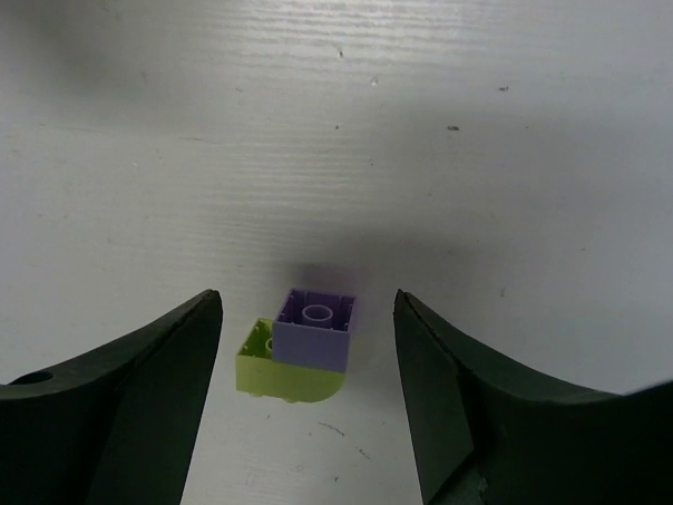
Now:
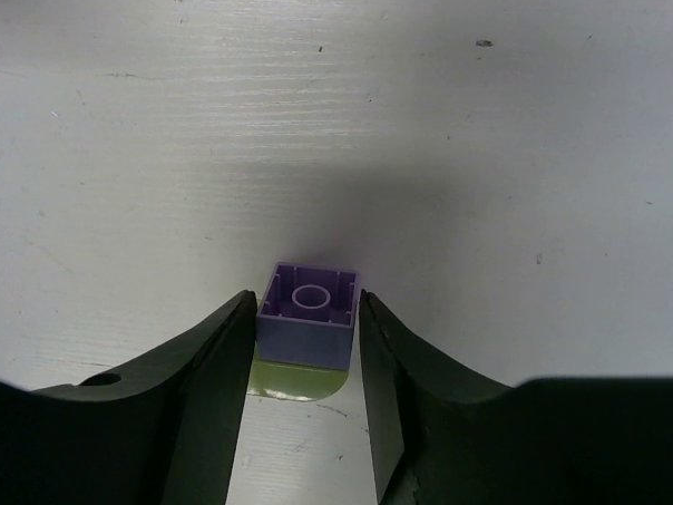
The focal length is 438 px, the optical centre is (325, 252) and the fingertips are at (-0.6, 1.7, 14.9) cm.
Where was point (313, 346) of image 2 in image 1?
[318, 349]
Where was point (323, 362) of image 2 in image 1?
[325, 365]
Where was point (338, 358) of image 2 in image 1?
[337, 361]
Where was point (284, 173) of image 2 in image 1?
[303, 216]
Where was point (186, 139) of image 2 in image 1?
[232, 187]
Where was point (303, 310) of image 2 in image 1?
[310, 321]
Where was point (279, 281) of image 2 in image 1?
[292, 300]
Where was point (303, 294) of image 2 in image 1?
[311, 311]
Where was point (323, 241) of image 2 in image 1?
[329, 272]
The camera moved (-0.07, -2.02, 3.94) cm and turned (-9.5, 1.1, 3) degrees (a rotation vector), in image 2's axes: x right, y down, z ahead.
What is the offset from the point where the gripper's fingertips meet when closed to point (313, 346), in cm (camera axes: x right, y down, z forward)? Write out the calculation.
Same point in image 1: (318, 349)
Lens distortion: small
With the camera's turn undone = (318, 349) rotated by (9.5, -1.1, -3) degrees = (313, 275)
Shift in y = 275 - 346 = -71 px
Pixels from centre = 275 - 252 = 23 px
Depth = (focal length * move down - pixels from centre * move ahead) / shift = (438 * (-2.02) - 23 * 3.94) / (-71) = (-884.76 - 90.62) / (-71) = -975.38 / (-71) = 13.7 cm
Right of the camera = (x - centre x) * depth / focal length = (313 - 325) * 13.7 / 438 = -0.4 cm
Down from the camera = (y - centre y) * depth / focal length = (346 - 252) * 13.7 / 438 = 2.9 cm
From the fingertips = (right, down, depth) - fingertips = (-0.4, 2.9, 13.7) - (-0.6, 1.7, 14.9) = (0.2, 1.2, -1.2) cm
Between the fingers? yes
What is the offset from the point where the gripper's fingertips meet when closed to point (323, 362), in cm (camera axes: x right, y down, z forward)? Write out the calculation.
Same point in image 1: (325, 365)
Lens distortion: small
With the camera's turn undone = (325, 365) rotated by (9.5, -1.1, -3) degrees = (321, 290)
Shift in y = 290 - 362 = -72 px
Pixels from centre = 290 - 252 = 38 px
Depth = (focal length * move down - pixels from centre * move ahead) / shift = (438 * (-2.02) - 38 * 3.94) / (-72) = (-884.76 - 149.72) / (-72) = -1034.48 / (-72) = 14.4 cm
Right of the camera = (x - centre x) * depth / focal length = (323 - 325) * 14.4 / 438 = -0.1 cm
Down from the camera = (y - centre y) * depth / focal length = (362 - 252) * 14.4 / 438 = 3.6 cm
From the fingertips = (right, down, depth) - fingertips = (-0.1, 3.6, 14.4) - (-0.6, 1.7, 14.9) = (0.5, 1.9, -0.5) cm
Between the fingers? yes
